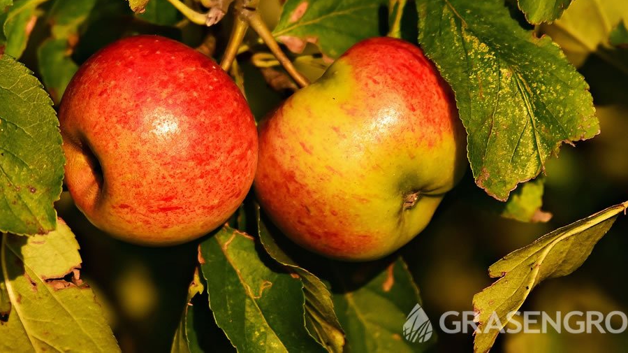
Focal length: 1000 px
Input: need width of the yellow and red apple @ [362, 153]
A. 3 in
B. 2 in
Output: A. 3 in
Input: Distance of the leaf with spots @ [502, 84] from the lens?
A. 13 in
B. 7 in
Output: A. 13 in
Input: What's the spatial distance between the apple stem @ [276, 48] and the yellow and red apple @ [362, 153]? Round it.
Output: 2 in
